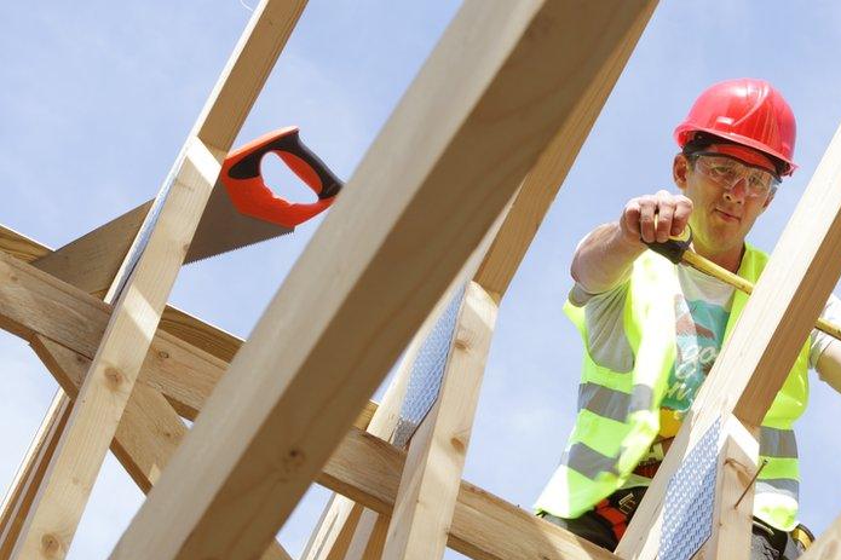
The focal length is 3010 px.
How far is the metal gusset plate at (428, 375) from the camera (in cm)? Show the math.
Endpoints: (463, 284), (393, 444)
True size ≈ 35.6 cm
Size in the image = √((463 - 393)² + (444 - 284)²) = 175 px
Distance = focal length × true size / size in the image = 3010 × 35.6 / 175 = 612.3 cm
